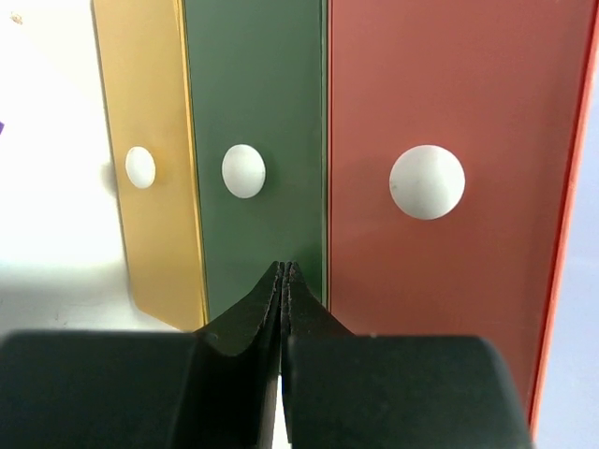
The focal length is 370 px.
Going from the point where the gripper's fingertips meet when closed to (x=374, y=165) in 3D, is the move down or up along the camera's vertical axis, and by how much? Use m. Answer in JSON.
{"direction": "up", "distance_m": 0.037}

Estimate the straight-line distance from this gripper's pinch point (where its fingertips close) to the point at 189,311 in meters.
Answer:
0.079

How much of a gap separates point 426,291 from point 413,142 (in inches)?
1.81

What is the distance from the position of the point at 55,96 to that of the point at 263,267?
14.2 centimetres

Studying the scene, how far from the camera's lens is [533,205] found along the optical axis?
93 mm

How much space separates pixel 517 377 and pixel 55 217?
220 millimetres

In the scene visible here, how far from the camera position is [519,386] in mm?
105

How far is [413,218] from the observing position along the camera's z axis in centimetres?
11.2

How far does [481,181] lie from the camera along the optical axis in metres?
0.098

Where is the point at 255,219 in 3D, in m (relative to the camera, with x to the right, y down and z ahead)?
(-0.019, -0.005, 0.155)

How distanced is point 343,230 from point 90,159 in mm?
159

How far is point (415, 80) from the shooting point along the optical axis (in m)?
0.103

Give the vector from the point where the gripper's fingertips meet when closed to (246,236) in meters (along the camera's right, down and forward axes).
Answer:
(-0.017, -0.014, 0.012)

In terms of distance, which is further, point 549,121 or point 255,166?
point 255,166

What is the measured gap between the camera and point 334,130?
122 millimetres

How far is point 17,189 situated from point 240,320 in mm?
162

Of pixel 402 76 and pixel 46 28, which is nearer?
pixel 402 76

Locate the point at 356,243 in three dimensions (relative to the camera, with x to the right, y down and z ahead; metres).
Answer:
(0.019, 0.005, 0.127)

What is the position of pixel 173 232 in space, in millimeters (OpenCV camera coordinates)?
(-66, 1, 191)

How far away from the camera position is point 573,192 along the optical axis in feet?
0.295

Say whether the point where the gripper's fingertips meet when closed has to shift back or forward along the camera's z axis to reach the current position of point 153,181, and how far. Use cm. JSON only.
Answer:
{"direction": "forward", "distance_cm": 4.1}

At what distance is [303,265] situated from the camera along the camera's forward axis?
0.477 feet

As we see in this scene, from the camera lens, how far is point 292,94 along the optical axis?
0.130m

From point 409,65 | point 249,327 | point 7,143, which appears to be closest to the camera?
point 249,327

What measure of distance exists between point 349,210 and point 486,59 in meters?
0.058

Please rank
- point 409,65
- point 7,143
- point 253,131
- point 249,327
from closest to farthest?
point 249,327
point 409,65
point 253,131
point 7,143

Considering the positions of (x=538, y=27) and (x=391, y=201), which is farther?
(x=391, y=201)
